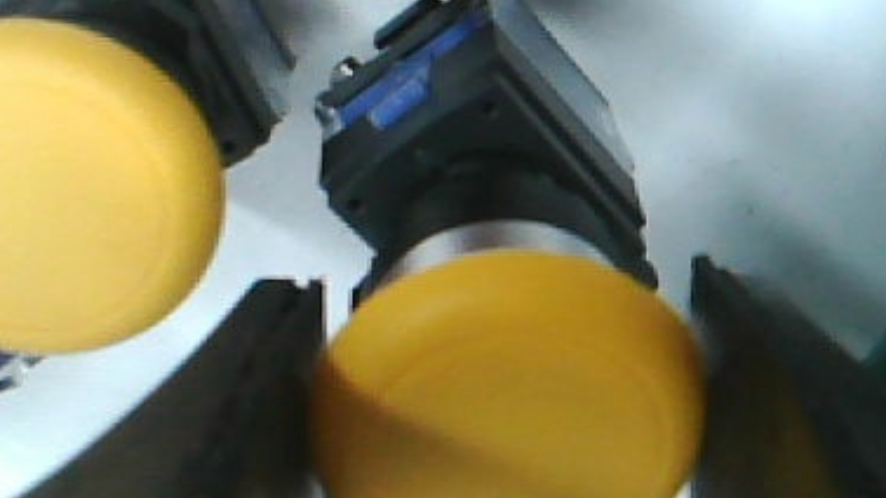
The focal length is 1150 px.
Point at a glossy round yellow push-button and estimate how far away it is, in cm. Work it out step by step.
Pixel: (38, 179)
Edges: (37, 19), (37, 351)
Size in pixels = 351 - 19 = 332 px
Actual size ≈ 3.7 cm
Distance from the camera = focal length × actual size / size in pixels = 1150 × 3.7 / 332 = 12.8 cm
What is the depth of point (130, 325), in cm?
12.9
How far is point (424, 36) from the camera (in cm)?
16.0
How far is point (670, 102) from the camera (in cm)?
20.5
